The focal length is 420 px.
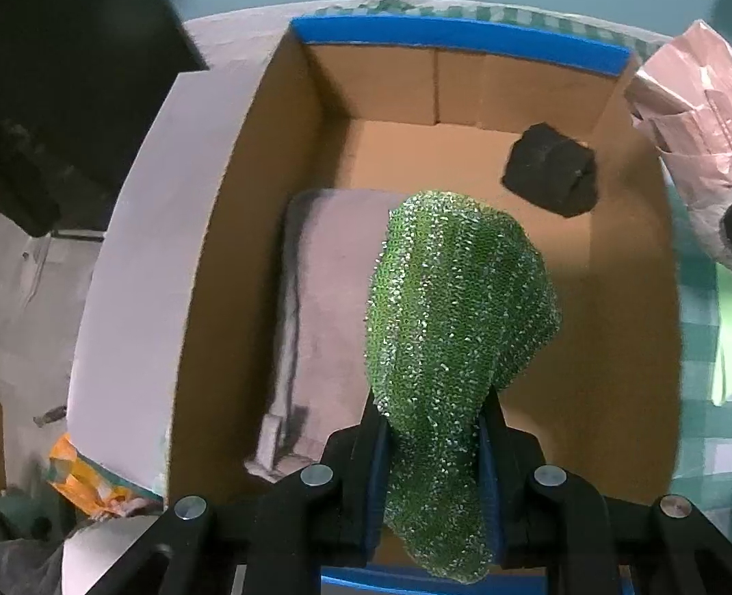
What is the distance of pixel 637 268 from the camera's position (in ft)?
0.64

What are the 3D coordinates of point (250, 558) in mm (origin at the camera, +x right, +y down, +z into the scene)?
(-21, 43, 58)

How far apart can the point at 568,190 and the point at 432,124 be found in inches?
5.04

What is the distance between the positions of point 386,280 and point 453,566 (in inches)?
3.46

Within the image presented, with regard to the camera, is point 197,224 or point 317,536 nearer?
point 317,536

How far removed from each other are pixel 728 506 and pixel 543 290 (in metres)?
0.30

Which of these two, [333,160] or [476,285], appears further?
[333,160]

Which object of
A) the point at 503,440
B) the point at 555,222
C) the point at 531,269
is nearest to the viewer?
the point at 503,440

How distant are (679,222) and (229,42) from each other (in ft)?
3.52

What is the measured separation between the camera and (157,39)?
2.487 feet

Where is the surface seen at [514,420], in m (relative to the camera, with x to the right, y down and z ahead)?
(0.095, 0.082, 0.254)

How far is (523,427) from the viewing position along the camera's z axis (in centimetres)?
25.2

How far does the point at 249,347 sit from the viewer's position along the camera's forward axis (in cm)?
25.0

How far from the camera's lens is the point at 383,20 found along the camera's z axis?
0.718ft

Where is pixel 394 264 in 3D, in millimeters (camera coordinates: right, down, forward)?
(7, -8, 107)

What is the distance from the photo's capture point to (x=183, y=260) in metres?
0.32

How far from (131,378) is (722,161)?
1.262 feet

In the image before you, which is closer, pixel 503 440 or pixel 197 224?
pixel 503 440

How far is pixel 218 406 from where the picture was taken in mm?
217

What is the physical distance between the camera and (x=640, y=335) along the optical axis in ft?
0.60

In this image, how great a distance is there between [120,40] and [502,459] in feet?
3.20

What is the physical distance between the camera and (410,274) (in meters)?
0.10

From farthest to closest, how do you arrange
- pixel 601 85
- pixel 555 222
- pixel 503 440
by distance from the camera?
pixel 555 222
pixel 601 85
pixel 503 440
